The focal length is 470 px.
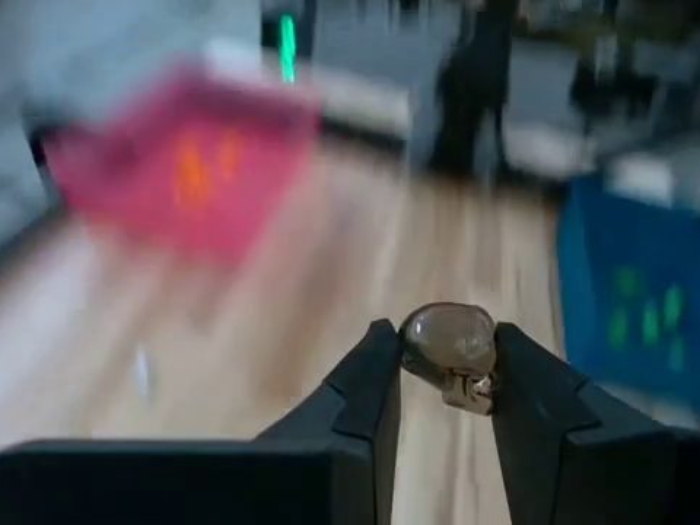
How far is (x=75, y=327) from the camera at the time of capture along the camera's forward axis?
0.40m

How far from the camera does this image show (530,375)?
0.07m

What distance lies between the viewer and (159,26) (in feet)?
9.43

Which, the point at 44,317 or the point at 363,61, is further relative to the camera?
the point at 363,61

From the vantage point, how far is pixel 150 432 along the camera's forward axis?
13.64 inches

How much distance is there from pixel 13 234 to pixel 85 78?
7.565ft

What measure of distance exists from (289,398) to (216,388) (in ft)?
0.18

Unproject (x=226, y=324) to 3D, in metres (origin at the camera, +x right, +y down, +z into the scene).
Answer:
(-0.104, 0.053, 0.418)

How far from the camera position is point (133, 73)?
2.46m

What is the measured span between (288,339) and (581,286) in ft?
0.92

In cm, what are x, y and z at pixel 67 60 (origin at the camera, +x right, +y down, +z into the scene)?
(-137.2, -98.9, 245.3)

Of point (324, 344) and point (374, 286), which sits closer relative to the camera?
point (324, 344)

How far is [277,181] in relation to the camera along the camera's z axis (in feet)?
1.70

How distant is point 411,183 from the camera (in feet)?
1.98

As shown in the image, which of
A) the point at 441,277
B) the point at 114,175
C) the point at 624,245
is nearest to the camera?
the point at 441,277

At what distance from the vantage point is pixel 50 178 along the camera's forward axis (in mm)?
496

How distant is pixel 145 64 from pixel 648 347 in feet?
8.97
